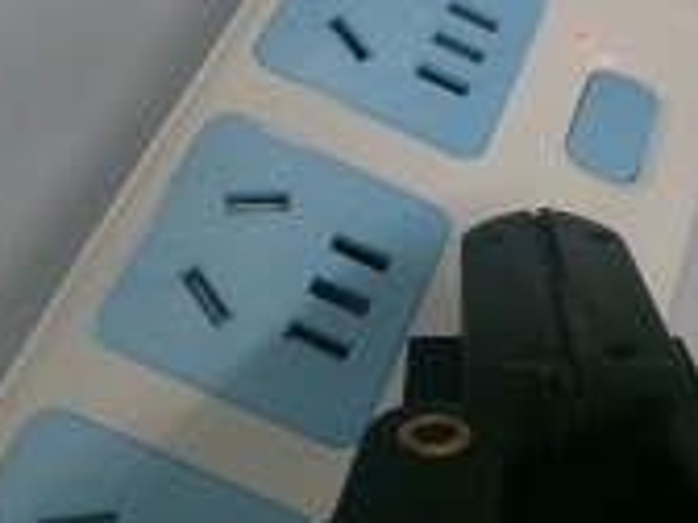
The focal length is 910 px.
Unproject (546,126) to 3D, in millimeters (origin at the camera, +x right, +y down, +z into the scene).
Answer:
(28, -19, 125)

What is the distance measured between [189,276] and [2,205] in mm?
47

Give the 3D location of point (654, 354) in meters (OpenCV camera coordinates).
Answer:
(0.027, 0.008, 0.077)

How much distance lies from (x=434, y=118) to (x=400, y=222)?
0.055ft

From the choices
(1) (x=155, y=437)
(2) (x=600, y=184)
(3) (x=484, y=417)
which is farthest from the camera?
(2) (x=600, y=184)

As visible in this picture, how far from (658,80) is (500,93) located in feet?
0.09

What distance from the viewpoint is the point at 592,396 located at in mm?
76

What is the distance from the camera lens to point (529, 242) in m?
0.10

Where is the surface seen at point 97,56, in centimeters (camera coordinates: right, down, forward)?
(-4.1, -3.4, 15.4)

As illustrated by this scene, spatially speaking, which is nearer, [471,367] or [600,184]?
[471,367]

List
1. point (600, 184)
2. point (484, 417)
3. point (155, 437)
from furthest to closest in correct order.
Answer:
point (600, 184) → point (155, 437) → point (484, 417)

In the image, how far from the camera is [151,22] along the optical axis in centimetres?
15.7

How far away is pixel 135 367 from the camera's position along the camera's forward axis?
0.10 metres

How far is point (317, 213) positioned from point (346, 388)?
0.02 meters

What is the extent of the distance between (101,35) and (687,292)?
10.9 cm

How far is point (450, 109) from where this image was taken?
12.4 centimetres

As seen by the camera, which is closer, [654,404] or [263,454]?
[654,404]

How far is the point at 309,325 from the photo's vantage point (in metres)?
0.11

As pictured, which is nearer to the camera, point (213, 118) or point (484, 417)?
point (484, 417)

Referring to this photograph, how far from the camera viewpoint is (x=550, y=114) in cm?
12.6

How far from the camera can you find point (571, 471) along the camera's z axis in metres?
0.08

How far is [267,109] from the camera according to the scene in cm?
12.0

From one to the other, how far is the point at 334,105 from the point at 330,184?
0.039 ft
